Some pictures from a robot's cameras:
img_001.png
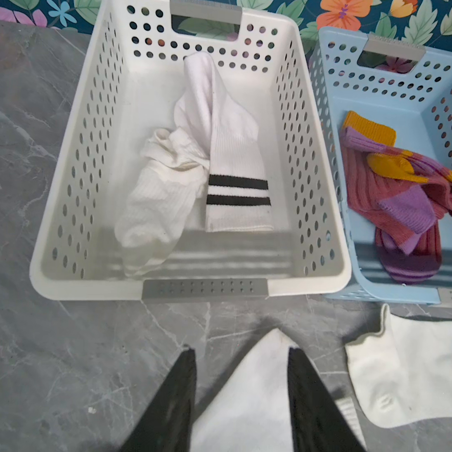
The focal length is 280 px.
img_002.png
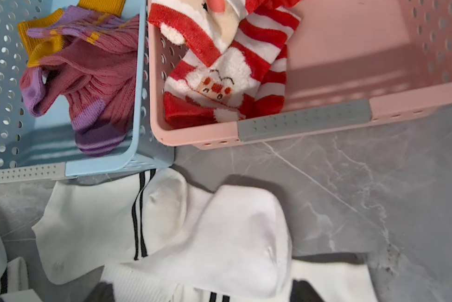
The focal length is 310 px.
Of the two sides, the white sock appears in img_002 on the left.
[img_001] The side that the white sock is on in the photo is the right.
